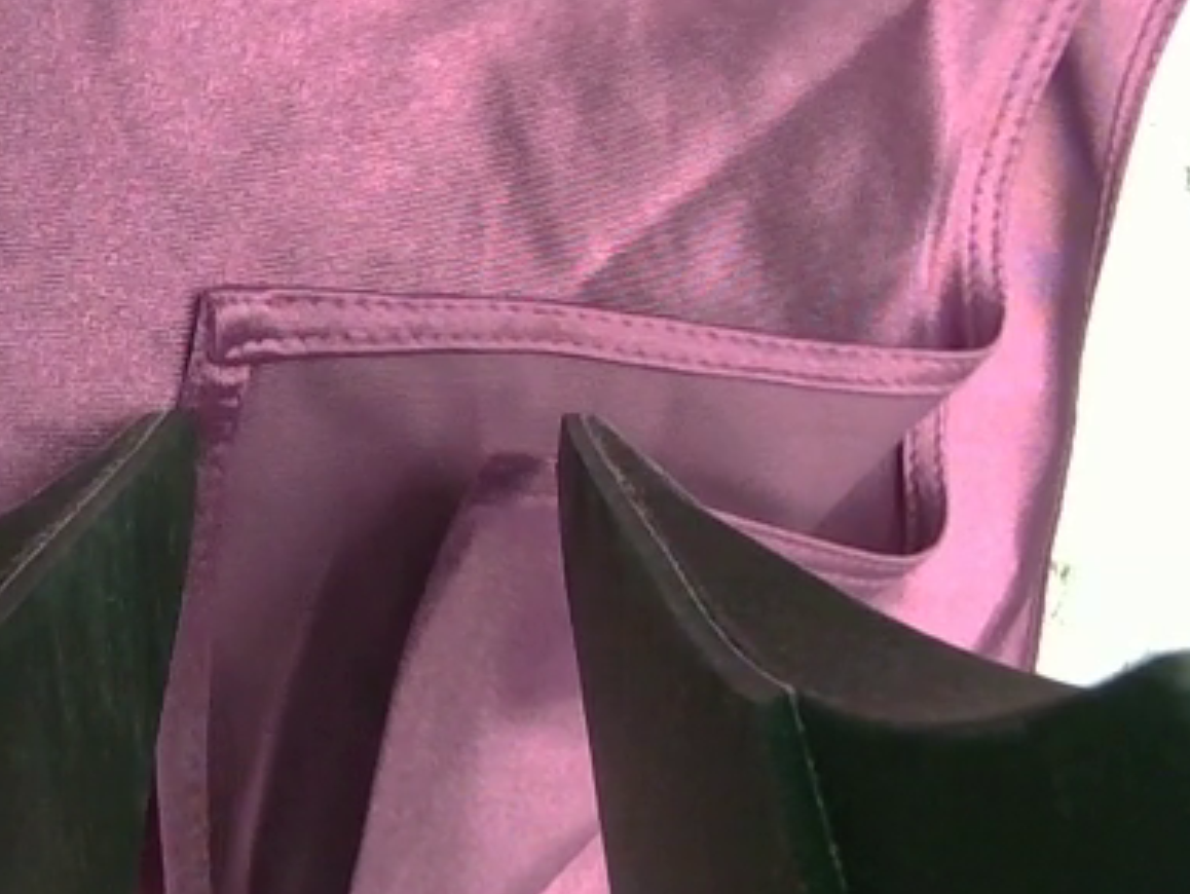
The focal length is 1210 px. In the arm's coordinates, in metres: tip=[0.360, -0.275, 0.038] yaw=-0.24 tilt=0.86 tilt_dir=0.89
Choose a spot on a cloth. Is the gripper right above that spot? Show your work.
Cloth: at (393, 1)
Going straight down, the gripper lands at: (321, 419)
Offset right in the image: about 0.011 m
Offset up in the image: about 0.056 m
Image right, in the arm's axes = (cos(yaw), sin(yaw)) = (cos(-0.24), sin(-0.24)) = (0.971, -0.238)
Image up, in the arm's axes = (-sin(yaw), cos(yaw)) = (0.238, 0.971)
Move = offset right * image right + offset up * image up = 0.011 * (0.971, -0.238) + 0.056 * (0.238, 0.971) = (0.024, 0.052) m
Target = tip + move = (0.360, -0.275) + (0.024, 0.052) = (0.384, -0.223) m
Length of the move = sqrt(0.024^2 + 0.052^2) = 0.057 m
Lined up (within 0.02 m)? 0.057 >= 0.02, so no
